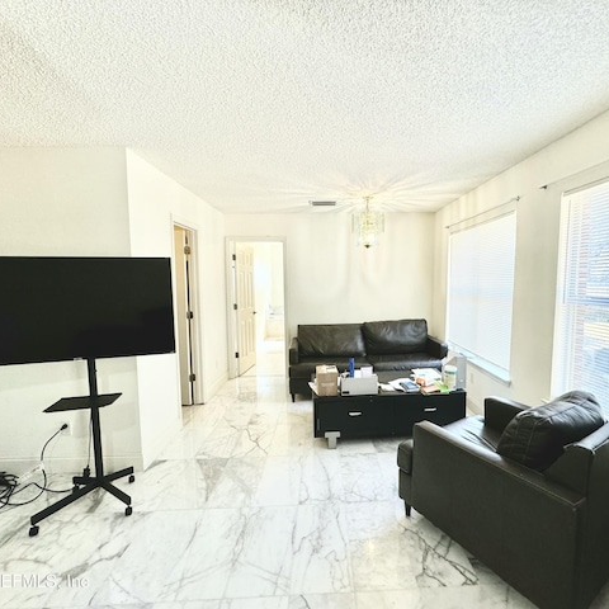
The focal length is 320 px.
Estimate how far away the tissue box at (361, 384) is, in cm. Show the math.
Opposite edges: (340, 386), (378, 384)
True span: about 32.8 cm
Apparent span = sqrt((378 - 340)^2 + (386 - 384)^2) = 38 px
Distance = focal length * true span / apparent span = 320 * 32.8 / 38 = 276.2 cm
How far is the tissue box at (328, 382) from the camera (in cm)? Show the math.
Opposite edges: (326, 365), (326, 396)
True span: about 27.0 cm
Apparent span = 396 - 365 = 31 px
Distance = focal length * true span / apparent span = 320 * 27.0 / 31 = 278.7 cm
